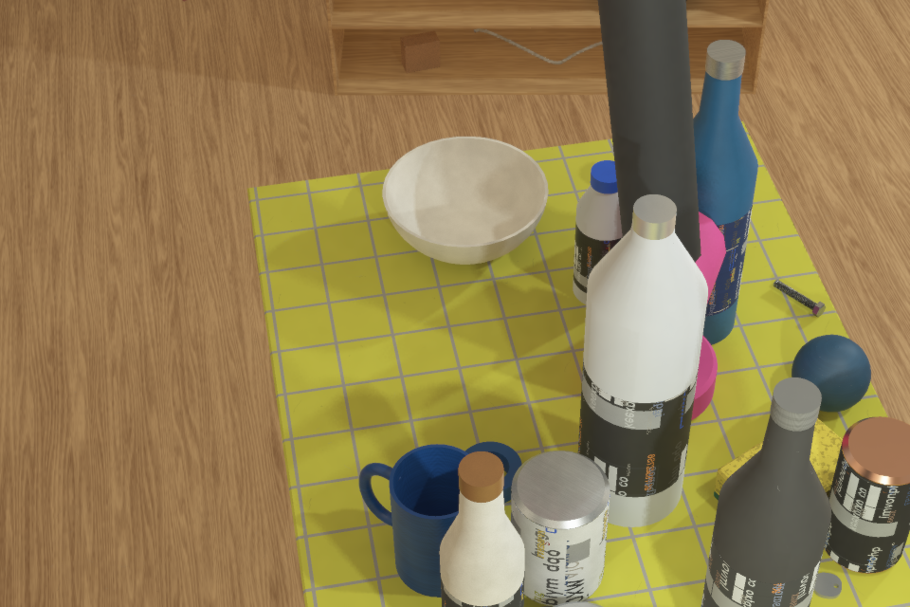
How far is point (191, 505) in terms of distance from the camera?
2400mm

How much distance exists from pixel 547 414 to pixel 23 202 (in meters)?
1.75

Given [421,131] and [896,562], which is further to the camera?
[421,131]

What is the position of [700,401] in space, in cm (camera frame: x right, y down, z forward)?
(21.1, 8.4, 136.3)

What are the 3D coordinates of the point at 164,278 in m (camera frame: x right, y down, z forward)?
(-0.500, -0.043, 2.740)

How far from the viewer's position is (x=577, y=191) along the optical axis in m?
1.59

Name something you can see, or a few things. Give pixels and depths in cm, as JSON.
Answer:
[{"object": "can", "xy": [561, 525], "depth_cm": 117.0}]

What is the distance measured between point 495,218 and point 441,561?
1.696 feet

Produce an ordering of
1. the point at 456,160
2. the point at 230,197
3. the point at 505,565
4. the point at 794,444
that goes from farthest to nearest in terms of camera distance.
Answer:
the point at 230,197, the point at 456,160, the point at 505,565, the point at 794,444

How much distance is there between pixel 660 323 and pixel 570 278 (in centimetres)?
37.4

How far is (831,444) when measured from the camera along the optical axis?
131.1 cm

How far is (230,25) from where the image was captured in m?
3.25

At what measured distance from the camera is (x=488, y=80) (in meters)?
3.10

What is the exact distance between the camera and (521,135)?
2988 millimetres

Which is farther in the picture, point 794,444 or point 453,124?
point 453,124

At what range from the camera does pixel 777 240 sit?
1.53m

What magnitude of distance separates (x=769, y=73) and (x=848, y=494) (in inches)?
79.15

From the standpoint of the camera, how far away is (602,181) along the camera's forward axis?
137.9cm
